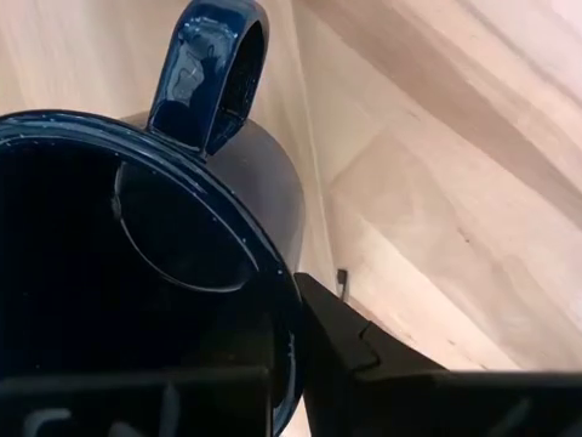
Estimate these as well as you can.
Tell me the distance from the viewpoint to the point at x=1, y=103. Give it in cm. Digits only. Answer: 22.7
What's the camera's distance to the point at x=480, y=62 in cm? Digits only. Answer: 21.5
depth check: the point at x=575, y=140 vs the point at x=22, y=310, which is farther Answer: point at x=575, y=140
